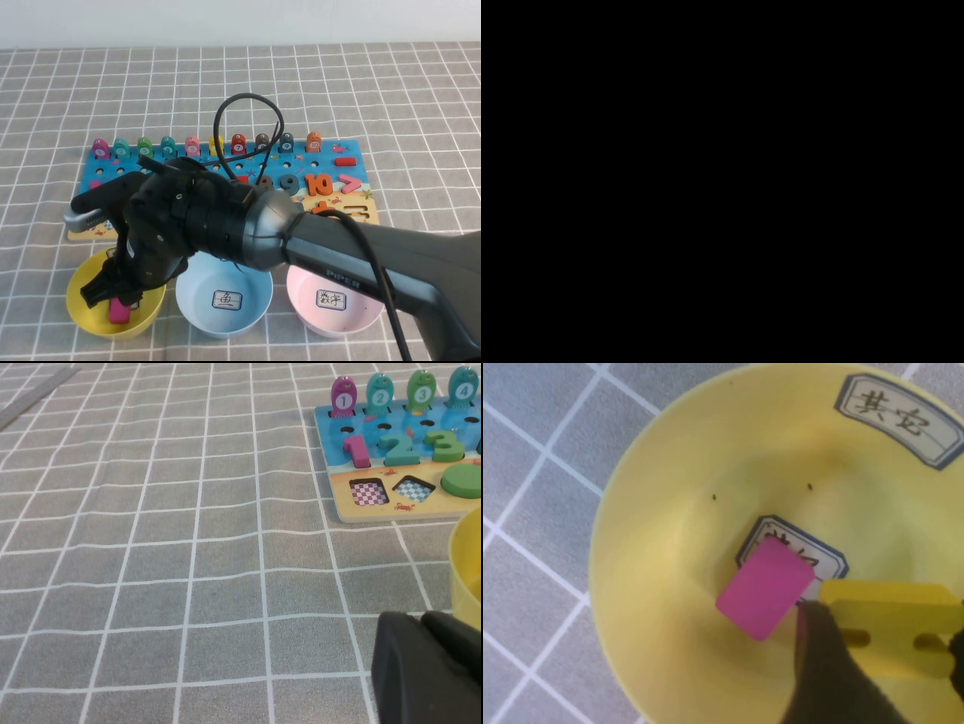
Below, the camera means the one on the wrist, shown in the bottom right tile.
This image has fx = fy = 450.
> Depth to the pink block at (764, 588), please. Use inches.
~6 inches
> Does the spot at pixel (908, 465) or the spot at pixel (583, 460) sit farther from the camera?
The spot at pixel (583, 460)
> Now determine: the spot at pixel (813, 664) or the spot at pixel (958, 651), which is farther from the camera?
The spot at pixel (958, 651)
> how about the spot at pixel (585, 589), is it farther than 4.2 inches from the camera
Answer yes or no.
Yes
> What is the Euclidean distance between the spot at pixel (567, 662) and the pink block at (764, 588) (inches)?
~3 inches
